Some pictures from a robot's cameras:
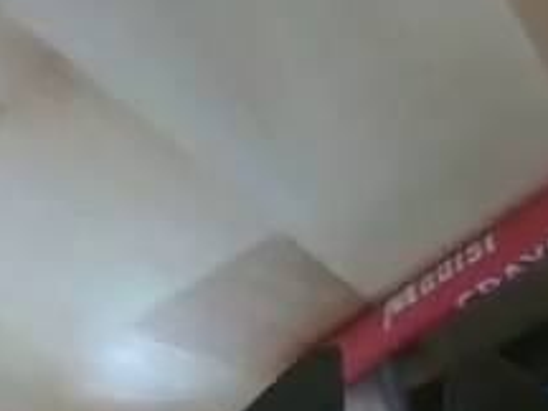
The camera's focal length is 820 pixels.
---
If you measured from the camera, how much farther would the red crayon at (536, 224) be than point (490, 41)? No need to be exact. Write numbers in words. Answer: two centimetres
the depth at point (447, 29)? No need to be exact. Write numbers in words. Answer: ten centimetres
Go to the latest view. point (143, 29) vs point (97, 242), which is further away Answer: point (97, 242)
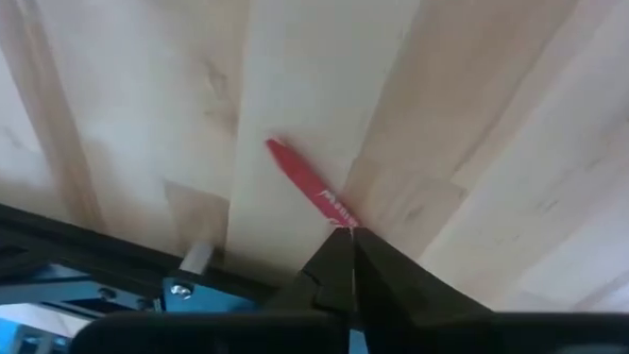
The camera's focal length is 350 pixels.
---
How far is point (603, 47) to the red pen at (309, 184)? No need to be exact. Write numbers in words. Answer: ten centimetres
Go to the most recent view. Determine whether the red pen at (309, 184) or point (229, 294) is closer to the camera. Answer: the red pen at (309, 184)
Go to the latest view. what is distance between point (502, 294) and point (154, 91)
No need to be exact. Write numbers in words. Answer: seventeen centimetres
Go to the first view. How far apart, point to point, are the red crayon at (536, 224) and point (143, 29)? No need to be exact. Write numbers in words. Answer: seven centimetres
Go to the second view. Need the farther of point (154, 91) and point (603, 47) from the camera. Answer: point (154, 91)
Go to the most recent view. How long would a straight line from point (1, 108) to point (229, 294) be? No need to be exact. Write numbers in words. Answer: twelve centimetres
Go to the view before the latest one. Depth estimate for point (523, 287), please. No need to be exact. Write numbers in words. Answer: fourteen centimetres
